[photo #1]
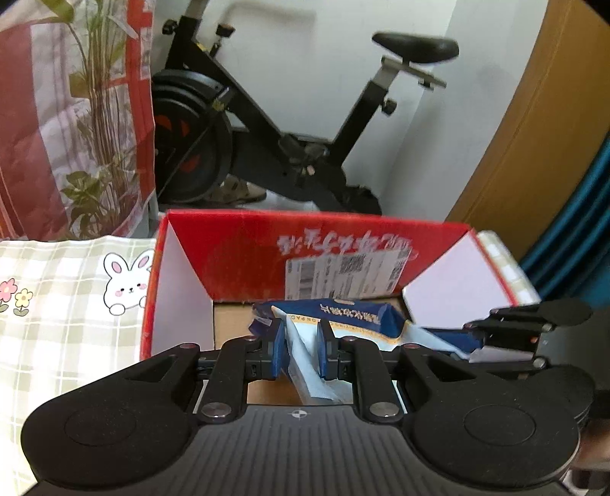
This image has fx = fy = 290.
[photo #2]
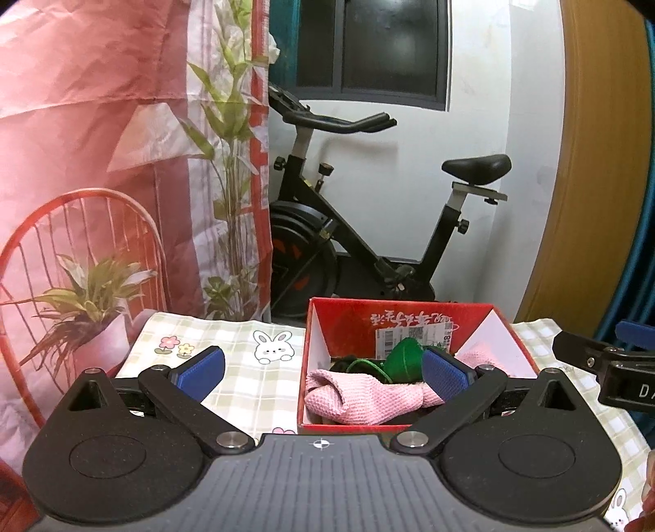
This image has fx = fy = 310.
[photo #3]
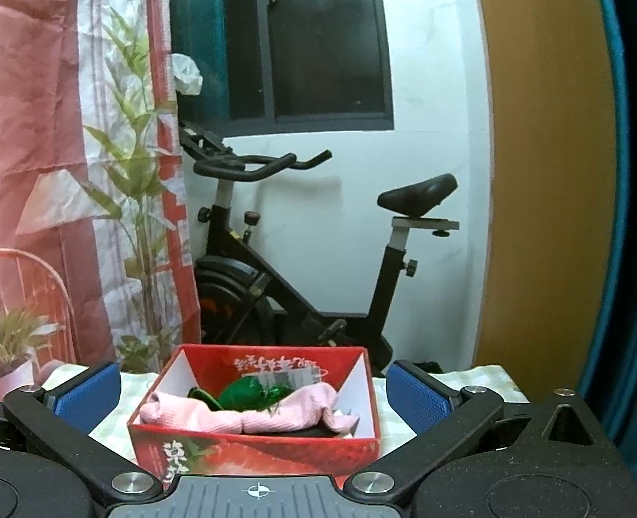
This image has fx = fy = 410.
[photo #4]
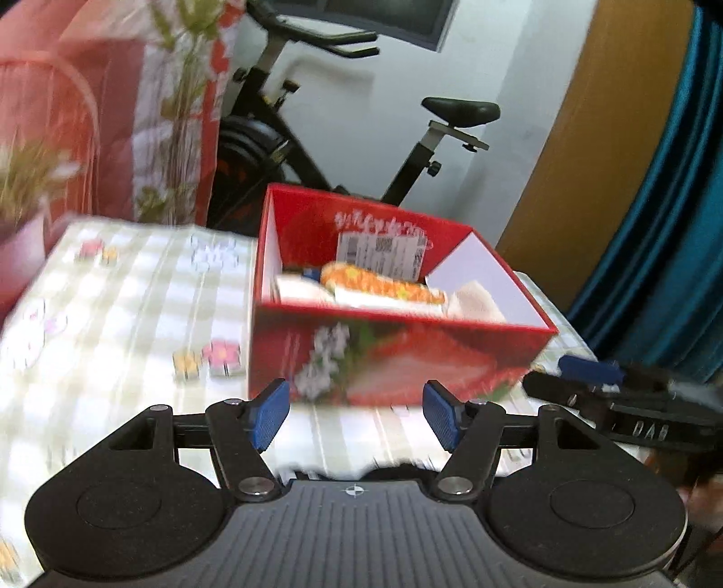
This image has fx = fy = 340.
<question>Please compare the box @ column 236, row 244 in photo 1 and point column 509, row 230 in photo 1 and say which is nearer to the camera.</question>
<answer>The box @ column 236, row 244 in photo 1</answer>
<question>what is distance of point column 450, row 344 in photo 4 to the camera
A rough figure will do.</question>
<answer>About 290 mm</answer>
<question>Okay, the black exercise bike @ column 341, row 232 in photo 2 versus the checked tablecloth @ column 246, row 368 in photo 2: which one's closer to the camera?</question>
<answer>The checked tablecloth</answer>
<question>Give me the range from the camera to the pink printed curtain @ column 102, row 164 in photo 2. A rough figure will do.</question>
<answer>About 391 mm</answer>
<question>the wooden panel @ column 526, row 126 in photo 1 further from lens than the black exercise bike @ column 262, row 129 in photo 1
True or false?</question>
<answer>False</answer>
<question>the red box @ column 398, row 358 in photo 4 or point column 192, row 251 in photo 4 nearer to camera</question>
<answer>The red box @ column 398, row 358 in photo 4</answer>
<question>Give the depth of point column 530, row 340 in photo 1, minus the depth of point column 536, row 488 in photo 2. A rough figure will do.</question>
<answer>101 mm</answer>
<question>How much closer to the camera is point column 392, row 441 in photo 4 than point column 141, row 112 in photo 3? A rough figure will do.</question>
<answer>682 mm</answer>
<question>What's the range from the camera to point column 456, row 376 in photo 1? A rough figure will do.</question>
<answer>About 72 mm</answer>
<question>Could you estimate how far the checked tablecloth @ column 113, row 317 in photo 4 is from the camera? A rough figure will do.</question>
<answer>About 320 mm</answer>
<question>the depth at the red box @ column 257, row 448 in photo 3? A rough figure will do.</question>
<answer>About 430 mm</answer>
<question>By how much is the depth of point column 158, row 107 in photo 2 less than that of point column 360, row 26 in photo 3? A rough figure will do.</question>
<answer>975 mm</answer>
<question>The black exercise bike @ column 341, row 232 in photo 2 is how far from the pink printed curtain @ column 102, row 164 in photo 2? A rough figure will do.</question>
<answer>About 876 mm</answer>
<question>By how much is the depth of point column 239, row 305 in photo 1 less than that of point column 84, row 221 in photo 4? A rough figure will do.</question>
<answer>135 mm</answer>
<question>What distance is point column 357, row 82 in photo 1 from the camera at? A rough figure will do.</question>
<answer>About 925 mm</answer>
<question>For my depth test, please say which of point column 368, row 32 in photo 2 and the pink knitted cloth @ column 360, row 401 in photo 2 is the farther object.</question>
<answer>Point column 368, row 32 in photo 2</answer>
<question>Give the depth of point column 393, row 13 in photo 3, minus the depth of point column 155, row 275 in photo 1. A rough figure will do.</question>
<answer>1115 mm</answer>
